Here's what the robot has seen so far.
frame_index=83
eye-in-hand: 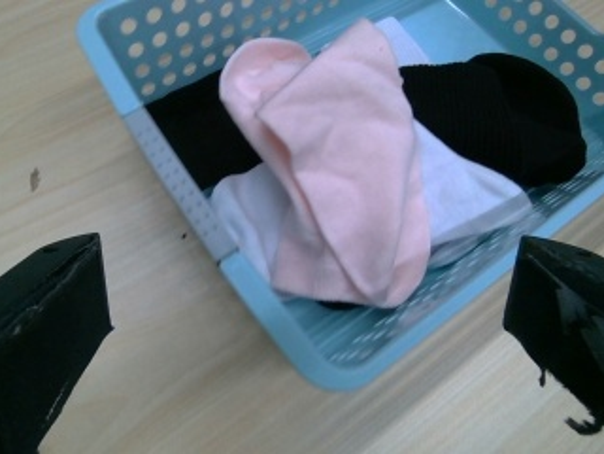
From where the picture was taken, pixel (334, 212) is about 21 cm away.
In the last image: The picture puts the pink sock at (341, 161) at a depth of 22 cm.
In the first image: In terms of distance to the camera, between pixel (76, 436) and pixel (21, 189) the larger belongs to pixel (21, 189).
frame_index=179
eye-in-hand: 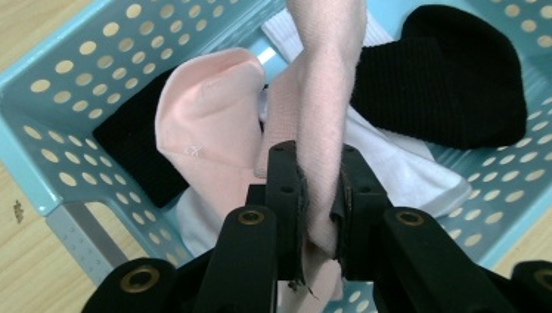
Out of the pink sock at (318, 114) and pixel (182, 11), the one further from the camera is pixel (182, 11).
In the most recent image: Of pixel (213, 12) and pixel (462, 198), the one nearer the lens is pixel (462, 198).
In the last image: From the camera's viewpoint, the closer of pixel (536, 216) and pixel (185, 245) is pixel (536, 216).
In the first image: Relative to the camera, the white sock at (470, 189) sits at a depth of 24 cm.
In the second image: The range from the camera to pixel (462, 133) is 18 cm.
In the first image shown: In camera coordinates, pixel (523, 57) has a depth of 32 cm.
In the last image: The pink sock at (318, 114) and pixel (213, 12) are 16 cm apart.
